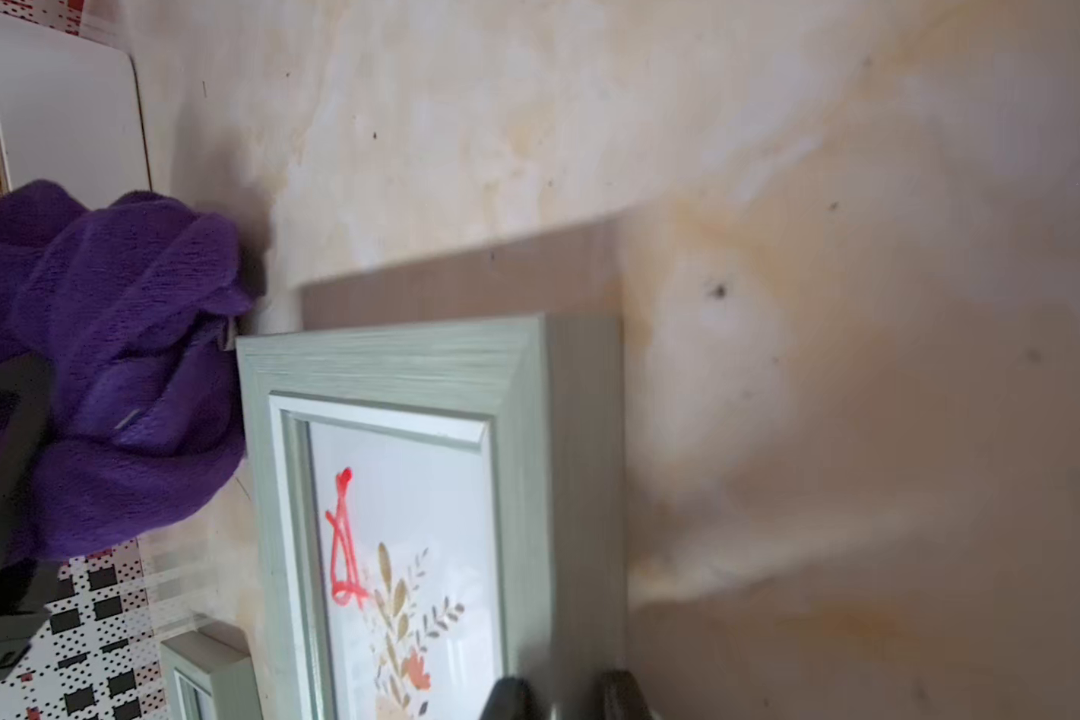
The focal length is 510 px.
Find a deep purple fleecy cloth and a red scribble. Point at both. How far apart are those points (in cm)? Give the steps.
Deep purple fleecy cloth: pixel (112, 289), depth ~ 17.2 cm
Red scribble: pixel (350, 590), depth ~ 16.1 cm
Gap in the image plane ~ 12.5 cm
Depth gap = 17.2 - 16.1 = 1.1 cm
Total distance = sqrt(gap in the image plane**2 + depth gap**2) = sqrt(12.5**2 + 1.1**2) = 12.5 cm
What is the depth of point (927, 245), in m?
0.062
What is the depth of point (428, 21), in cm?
11.8
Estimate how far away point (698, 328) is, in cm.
8.2
